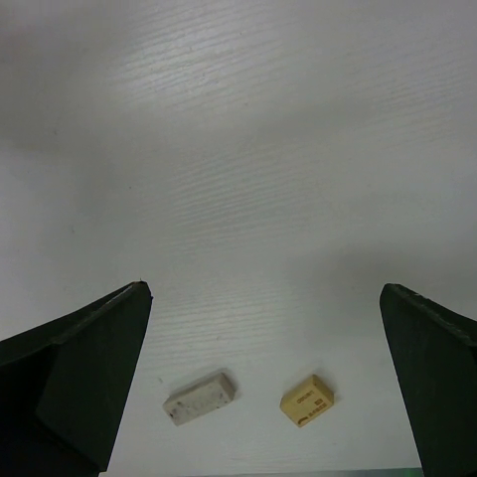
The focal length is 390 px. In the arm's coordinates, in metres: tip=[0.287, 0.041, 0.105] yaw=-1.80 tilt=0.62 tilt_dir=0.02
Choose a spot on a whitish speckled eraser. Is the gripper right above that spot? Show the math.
Whitish speckled eraser: at (212, 393)
Going straight down, the gripper lands at: (294, 228)
Error right in the picture ≈ -0.058 m
Error up in the picture ≈ -0.121 m
Picture right, in the arm's axes = (cos(yaw), sin(yaw)) = (cos(-1.80), sin(-1.80)) = (-0.227, -0.974)
Picture up, in the arm's axes = (-sin(yaw), cos(yaw)) = (0.974, -0.227)
Move = error right · picture right + error up · picture up = -0.058 · (-0.227, -0.974) + (-0.121) · (0.974, -0.227) = (-0.105, 0.084) m
New position = tip + move = (0.287, 0.041) + (-0.105, 0.084) = (0.182, 0.125) m
Length of the move = √((-0.105)² + 0.084²) = 0.134 m
Lined up (within 0.02 m)? 0.134 ≥ 0.02, so no
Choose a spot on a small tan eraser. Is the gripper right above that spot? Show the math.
Small tan eraser: at (309, 399)
Going straight down, the gripper lands at: (294, 228)
Error right in the picture ≈ 0.012 m
Error up in the picture ≈ -0.117 m
Picture right, in the arm's axes = (cos(yaw), sin(yaw)) = (cos(-1.80), sin(-1.80)) = (-0.227, -0.974)
Picture up, in the arm's axes = (-sin(yaw), cos(yaw)) = (0.974, -0.227)
Move = error right · picture right + error up · picture up = 0.012 · (-0.227, -0.974) + (-0.117) · (0.974, -0.227) = (-0.117, 0.015) m
New position = tip + move = (0.287, 0.041) + (-0.117, 0.015) = (0.170, 0.056) m
Length of the move = √((-0.117)² + 0.015²) = 0.118 m
Lined up (within 0.02 m)? 0.118 ≥ 0.02, so no
